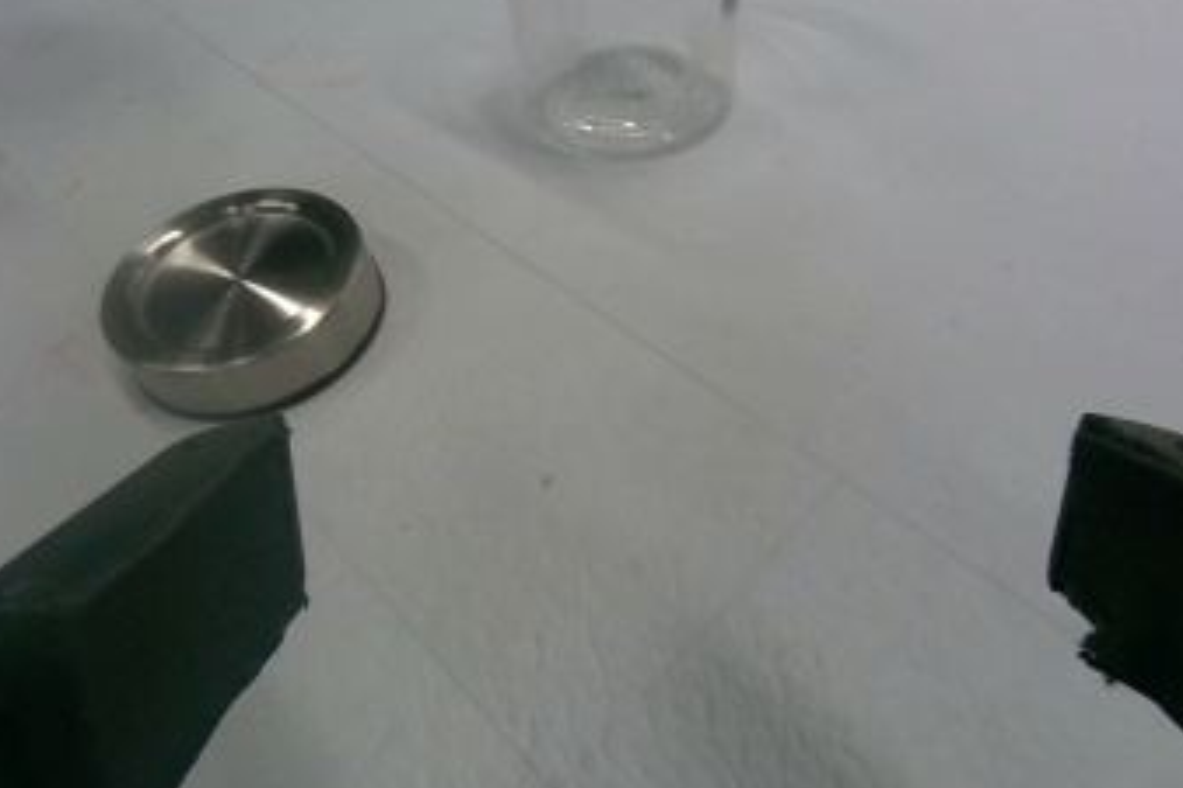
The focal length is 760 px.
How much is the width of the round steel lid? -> ~7cm.
